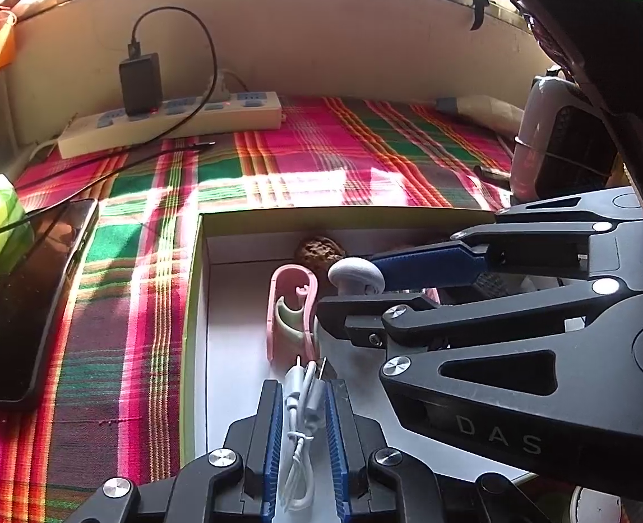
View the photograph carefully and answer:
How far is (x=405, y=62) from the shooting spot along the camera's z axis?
0.46 metres

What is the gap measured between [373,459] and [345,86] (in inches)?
19.88

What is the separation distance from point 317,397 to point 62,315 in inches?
5.77

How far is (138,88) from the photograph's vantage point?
0.984ft

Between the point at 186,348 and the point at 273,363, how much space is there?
1.82 inches

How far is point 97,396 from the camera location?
0.12m

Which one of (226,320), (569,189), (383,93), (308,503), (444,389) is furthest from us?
(383,93)

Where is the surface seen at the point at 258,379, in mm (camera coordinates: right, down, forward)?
(-27, 49, 138)

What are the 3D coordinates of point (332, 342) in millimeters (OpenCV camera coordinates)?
(5, 37, 157)

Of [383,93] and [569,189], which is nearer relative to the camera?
[569,189]

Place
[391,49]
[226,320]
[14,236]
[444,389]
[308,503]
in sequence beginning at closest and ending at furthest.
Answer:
1. [444,389]
2. [308,503]
3. [226,320]
4. [14,236]
5. [391,49]

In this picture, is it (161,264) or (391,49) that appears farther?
(391,49)

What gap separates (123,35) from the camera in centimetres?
32.6

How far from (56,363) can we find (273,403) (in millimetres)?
121

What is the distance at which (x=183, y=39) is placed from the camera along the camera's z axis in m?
0.36

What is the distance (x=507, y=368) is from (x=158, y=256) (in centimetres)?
18.9

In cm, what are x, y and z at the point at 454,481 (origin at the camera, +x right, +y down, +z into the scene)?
(3.3, 5.2, 6.7)

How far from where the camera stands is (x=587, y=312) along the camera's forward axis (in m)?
0.06

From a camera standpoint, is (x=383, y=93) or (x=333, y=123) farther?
(x=383, y=93)

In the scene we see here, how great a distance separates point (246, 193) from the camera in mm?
247

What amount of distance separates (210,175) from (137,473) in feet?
0.73

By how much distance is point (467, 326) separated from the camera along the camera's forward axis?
0.261 feet

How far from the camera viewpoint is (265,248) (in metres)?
0.18
